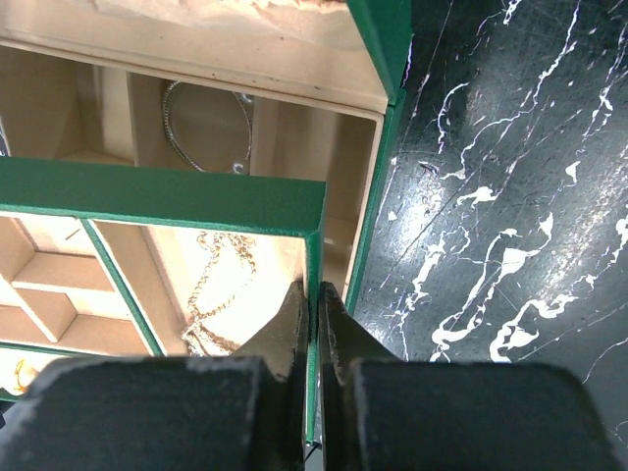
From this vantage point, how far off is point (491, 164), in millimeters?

220 mm.

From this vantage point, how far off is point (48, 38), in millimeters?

197 mm.

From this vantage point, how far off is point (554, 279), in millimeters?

238 mm.

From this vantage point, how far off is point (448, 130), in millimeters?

218 mm.

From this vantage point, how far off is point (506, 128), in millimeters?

209 mm.

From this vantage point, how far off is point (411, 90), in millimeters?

214 mm.

